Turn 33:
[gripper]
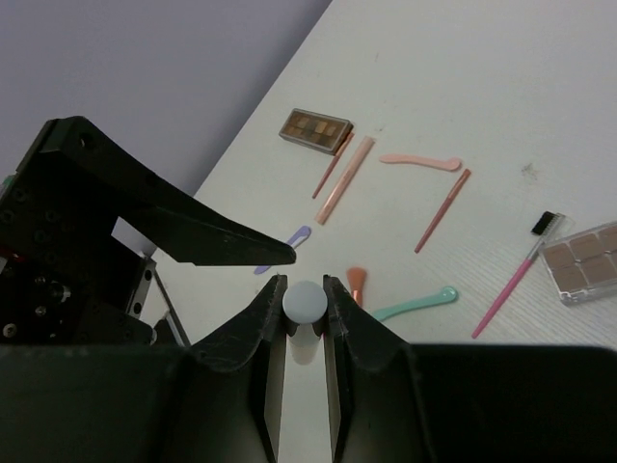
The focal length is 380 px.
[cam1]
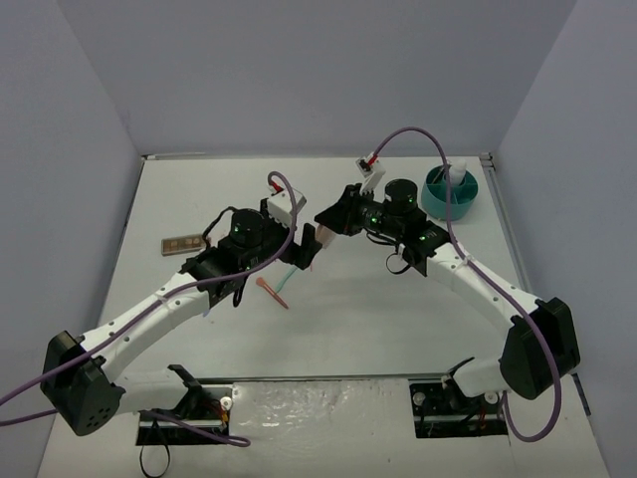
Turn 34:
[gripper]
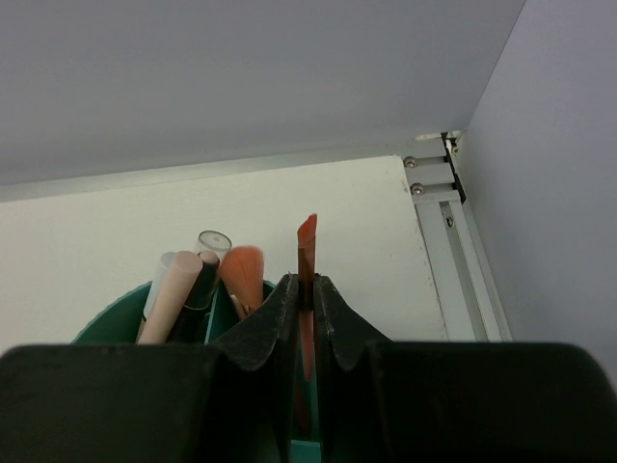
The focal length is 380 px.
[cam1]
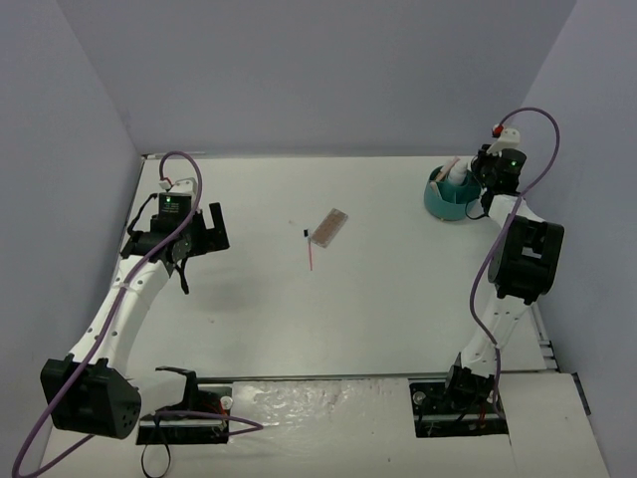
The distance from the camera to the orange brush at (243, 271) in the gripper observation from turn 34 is 7.0in.
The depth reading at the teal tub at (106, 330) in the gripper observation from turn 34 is 7.5in.
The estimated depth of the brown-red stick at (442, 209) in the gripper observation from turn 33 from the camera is 15.7in.
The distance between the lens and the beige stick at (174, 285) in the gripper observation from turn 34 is 6.4in.
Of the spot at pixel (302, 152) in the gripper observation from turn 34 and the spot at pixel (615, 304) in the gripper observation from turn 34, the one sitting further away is the spot at pixel (302, 152) in the gripper observation from turn 34.
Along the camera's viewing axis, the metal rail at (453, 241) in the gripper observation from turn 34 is 12.5in out.
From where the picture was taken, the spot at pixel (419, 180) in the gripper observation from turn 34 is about 13.4in away.
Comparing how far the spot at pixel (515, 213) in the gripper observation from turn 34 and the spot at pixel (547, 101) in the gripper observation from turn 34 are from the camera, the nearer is the spot at pixel (547, 101) in the gripper observation from turn 34.
